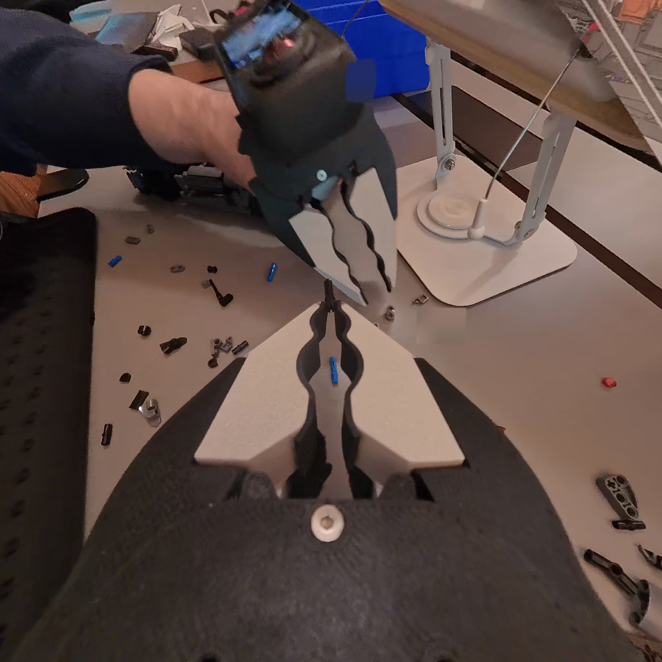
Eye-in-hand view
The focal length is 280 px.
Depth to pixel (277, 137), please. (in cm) 9.9cm
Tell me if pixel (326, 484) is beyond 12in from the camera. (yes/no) No
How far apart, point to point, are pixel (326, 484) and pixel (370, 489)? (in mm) 31mm
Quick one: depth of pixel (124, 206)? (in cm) 38.2cm
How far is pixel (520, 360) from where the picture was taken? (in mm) 236mm
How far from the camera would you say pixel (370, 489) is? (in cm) 19.5cm
